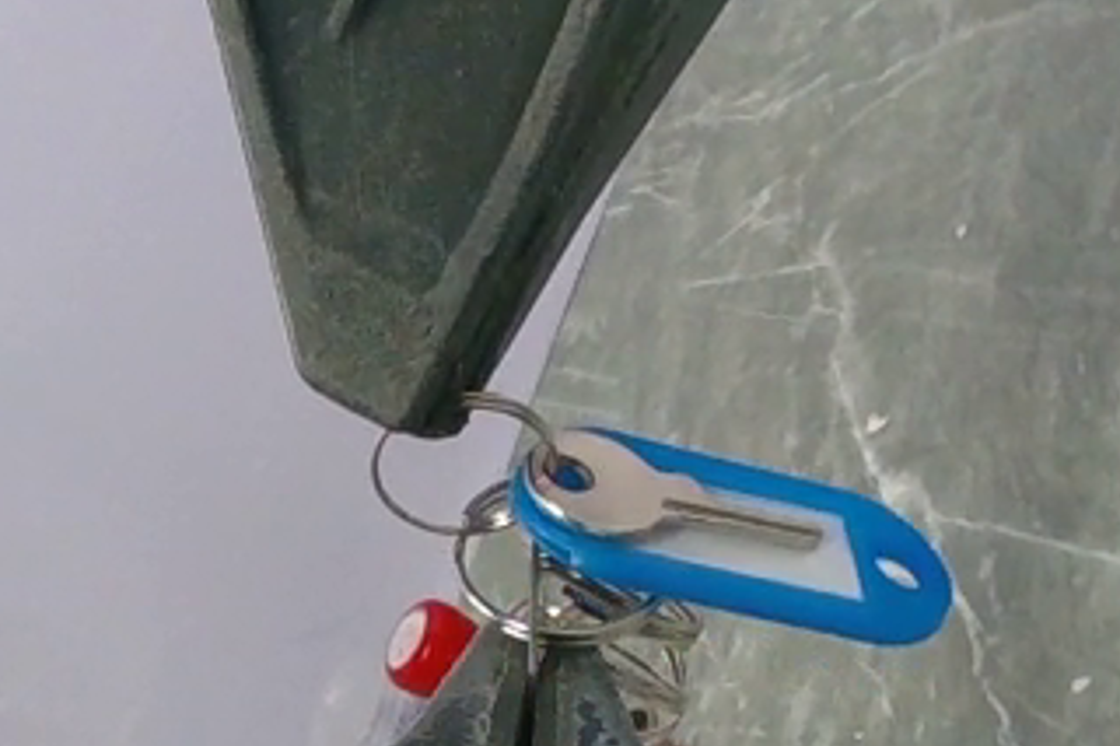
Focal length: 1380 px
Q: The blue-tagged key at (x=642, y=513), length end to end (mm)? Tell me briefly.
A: 46 millimeters end to end.
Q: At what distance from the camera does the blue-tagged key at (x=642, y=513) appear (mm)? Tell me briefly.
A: That's 139 millimeters.
